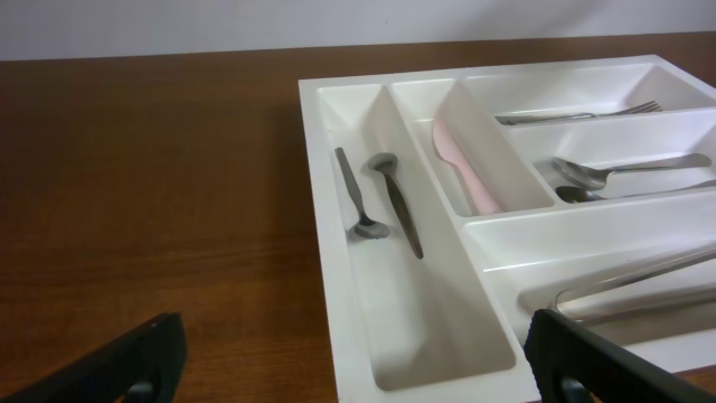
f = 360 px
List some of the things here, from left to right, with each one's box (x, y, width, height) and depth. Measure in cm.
- white cutlery tray: [300, 56, 416, 346]; 25.9 cm
- metal spoon: [336, 148, 53, 92]; 29.1 cm
- metal spoon: [367, 152, 56, 107]; 35.0 cm
- pink plastic knife: [433, 119, 69, 96]; 37.9 cm
- metal fork: [496, 101, 166, 24]; 42.7 cm
- metal spoon: [553, 153, 159, 37]; 33.8 cm
- metal spoon: [555, 179, 161, 25]; 32.0 cm

